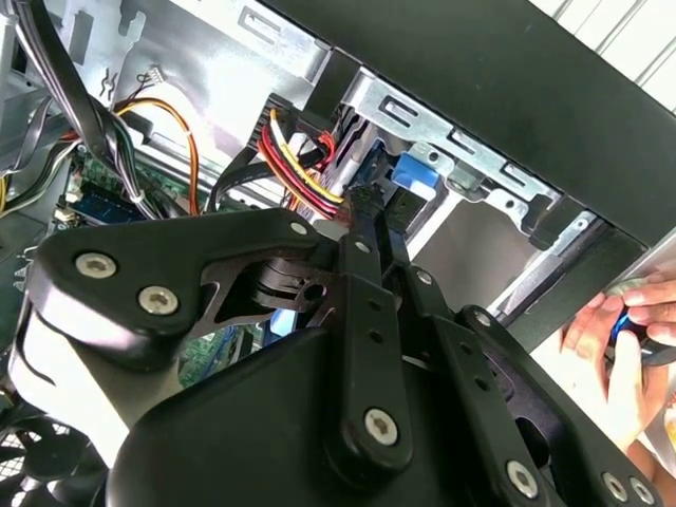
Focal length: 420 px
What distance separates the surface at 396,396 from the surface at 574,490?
4.2 cm
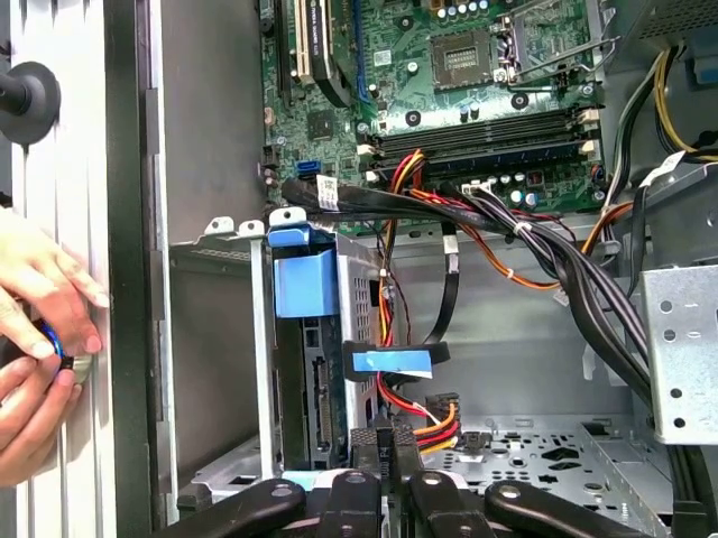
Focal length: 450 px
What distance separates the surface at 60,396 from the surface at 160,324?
25.9 cm
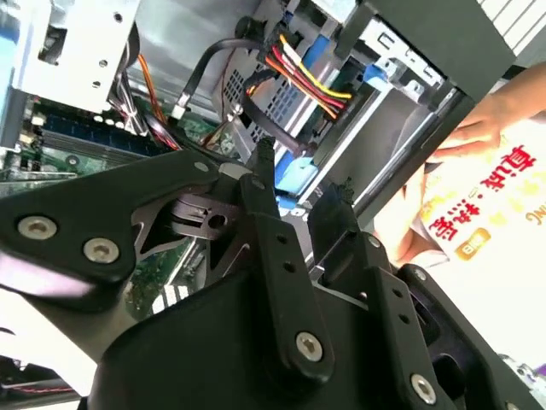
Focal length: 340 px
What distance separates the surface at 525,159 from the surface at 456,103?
54.4 cm
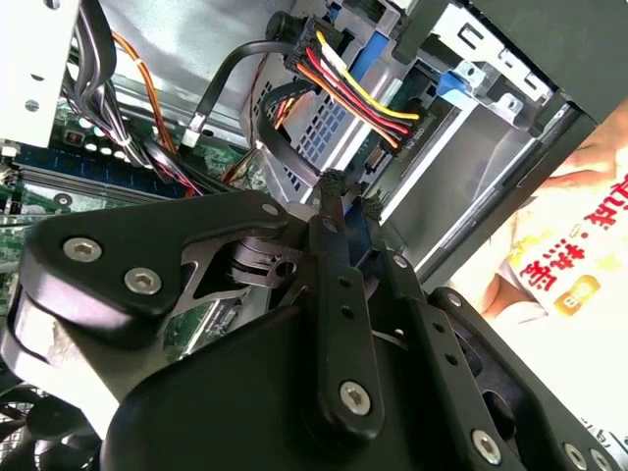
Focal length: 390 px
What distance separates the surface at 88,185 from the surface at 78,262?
22.8 cm
